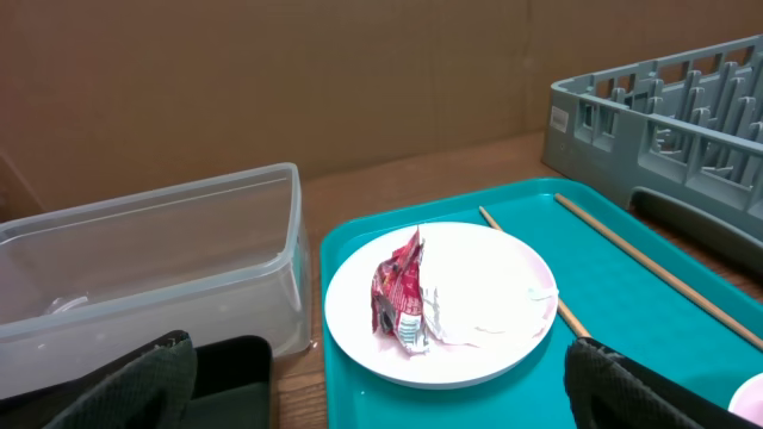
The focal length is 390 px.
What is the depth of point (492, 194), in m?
0.455
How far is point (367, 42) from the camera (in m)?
0.532
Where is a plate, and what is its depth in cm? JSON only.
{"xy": [454, 367], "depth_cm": 27.0}
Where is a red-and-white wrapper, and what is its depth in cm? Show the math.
Location: (396, 291)
Edge pixels: (370, 294), (419, 291)
Apparent size = √((419 − 370)² + (294 − 291)²) = 49 px
Physical size ≈ 3.7 cm
Depth = focal length × physical size / apparent size = 390 × 3.7 / 49 = 29.4 cm
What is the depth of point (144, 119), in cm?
55.7
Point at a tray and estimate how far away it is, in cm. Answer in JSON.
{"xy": [637, 315], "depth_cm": 28.9}
